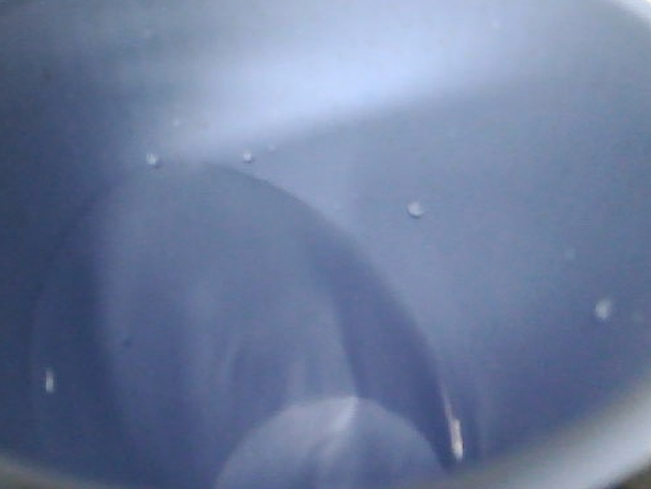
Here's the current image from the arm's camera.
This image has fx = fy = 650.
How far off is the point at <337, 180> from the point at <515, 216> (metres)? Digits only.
0.030
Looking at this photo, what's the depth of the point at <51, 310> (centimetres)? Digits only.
9.4
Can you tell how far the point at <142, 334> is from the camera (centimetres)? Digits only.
10.2
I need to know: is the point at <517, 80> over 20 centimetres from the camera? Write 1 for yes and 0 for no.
0
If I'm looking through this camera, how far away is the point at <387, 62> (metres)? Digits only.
0.103
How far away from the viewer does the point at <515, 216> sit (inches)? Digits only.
3.9
